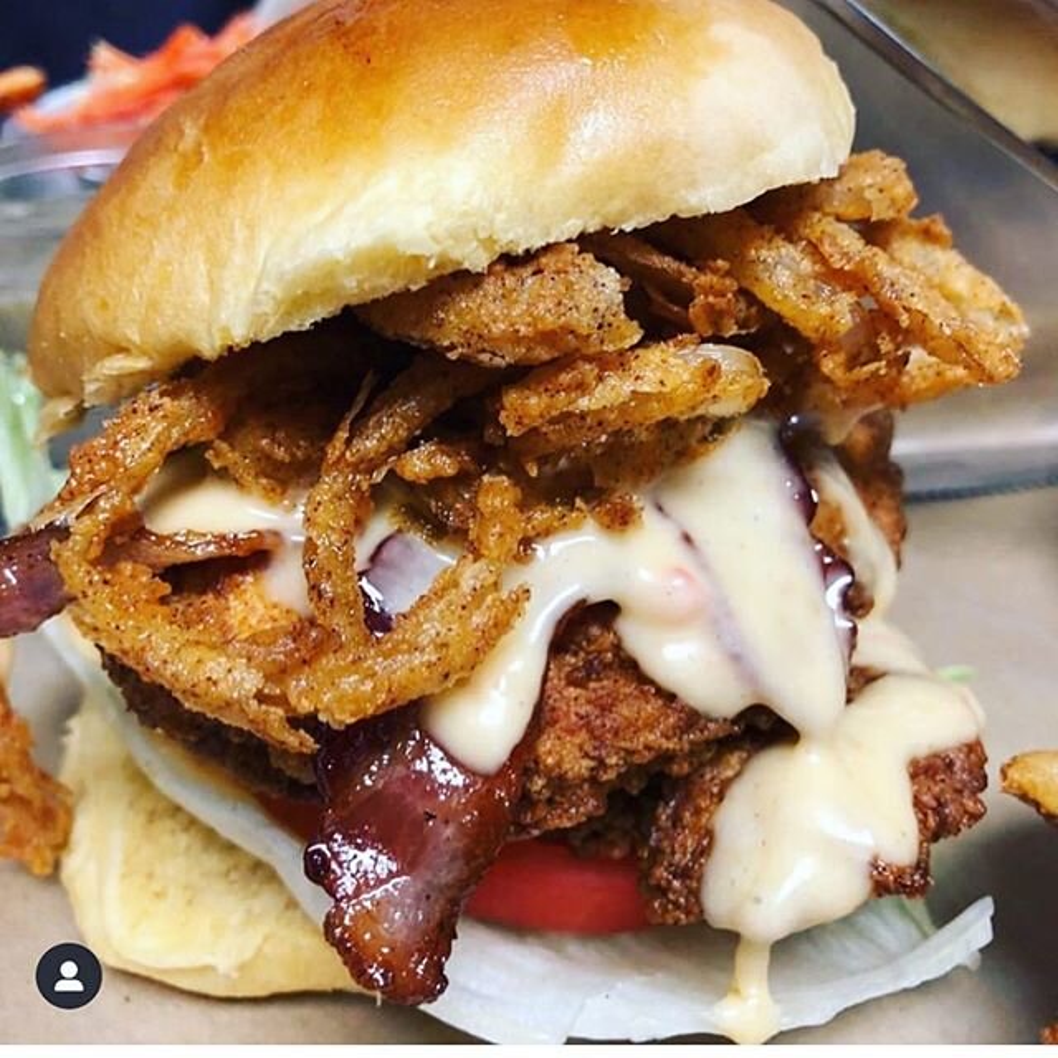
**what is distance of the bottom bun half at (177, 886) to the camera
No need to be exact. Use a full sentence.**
The distance between the lens and the bottom bun half at (177, 886) is 296 mm.

